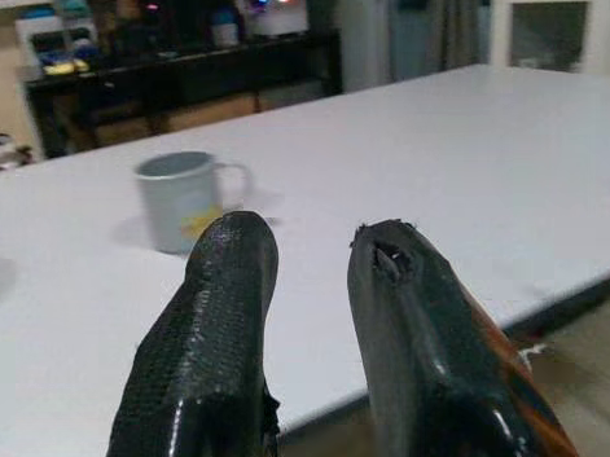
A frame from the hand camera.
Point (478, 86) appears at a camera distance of 96.7 cm.
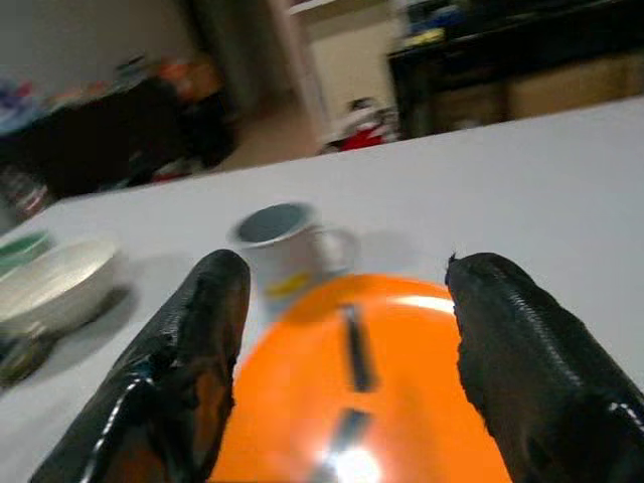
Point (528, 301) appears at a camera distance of 7.1 cm.
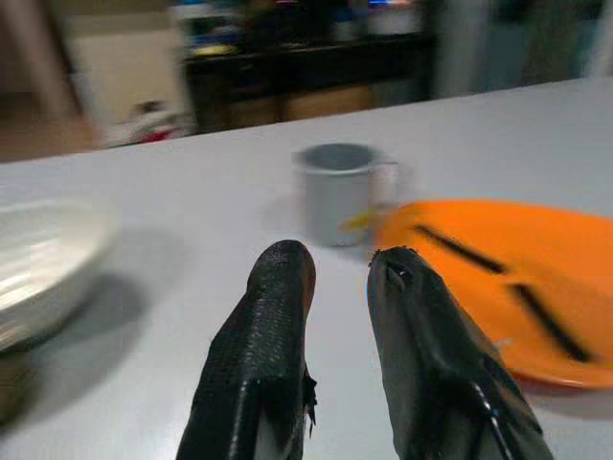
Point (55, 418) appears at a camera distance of 25.3 cm.
